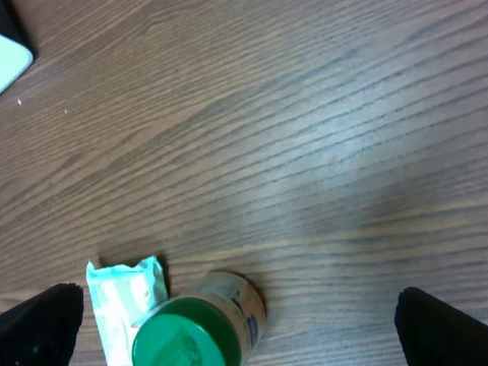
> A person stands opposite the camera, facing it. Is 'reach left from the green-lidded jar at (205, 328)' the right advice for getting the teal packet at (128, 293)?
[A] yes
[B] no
B
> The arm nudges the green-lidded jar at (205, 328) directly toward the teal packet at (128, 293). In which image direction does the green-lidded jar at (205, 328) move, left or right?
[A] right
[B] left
B
